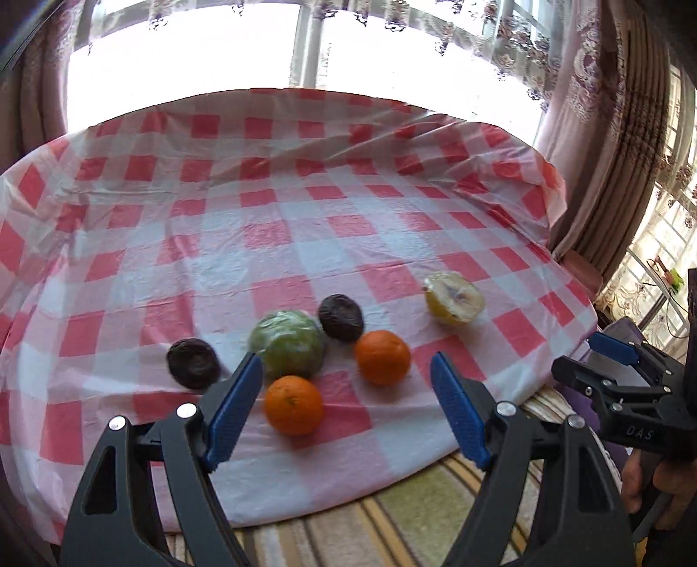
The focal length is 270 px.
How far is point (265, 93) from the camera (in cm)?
43.9
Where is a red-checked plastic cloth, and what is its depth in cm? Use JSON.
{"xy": [148, 229], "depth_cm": 29.8}
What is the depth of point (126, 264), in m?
0.242
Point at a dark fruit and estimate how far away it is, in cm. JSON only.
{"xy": [340, 315], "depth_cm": 20.4}
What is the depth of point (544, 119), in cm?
77.9
